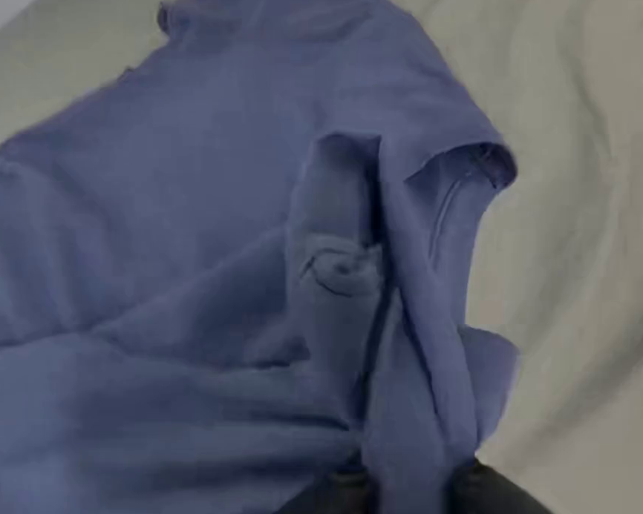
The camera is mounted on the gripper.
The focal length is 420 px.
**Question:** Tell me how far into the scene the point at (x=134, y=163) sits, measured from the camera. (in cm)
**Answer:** 24.6 cm

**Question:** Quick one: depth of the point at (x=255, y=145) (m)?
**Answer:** 0.226 m

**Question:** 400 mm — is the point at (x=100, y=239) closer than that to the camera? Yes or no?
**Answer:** yes

